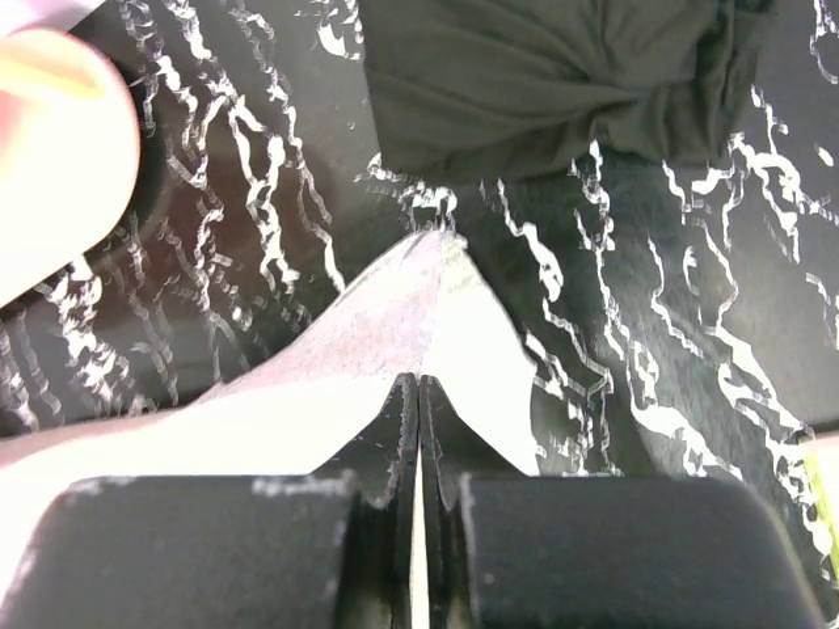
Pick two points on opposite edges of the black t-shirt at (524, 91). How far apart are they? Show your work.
Real size ≈ 22.8 cm
Edge pixels: (370, 91), (749, 91)
Apparent size = 749 - 370 = 379 px
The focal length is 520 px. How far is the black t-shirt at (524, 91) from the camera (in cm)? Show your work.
Distance from the camera = focal length × real size / apparent size = 520 × 22.8 / 379 = 31.3 cm
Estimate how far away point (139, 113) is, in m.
0.419
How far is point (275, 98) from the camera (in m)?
0.384
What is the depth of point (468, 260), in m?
0.354
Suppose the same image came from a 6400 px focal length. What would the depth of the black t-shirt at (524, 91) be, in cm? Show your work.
Distance from the camera = focal length × real size / apparent size = 6400 × 22.8 / 379 = 385.0 cm
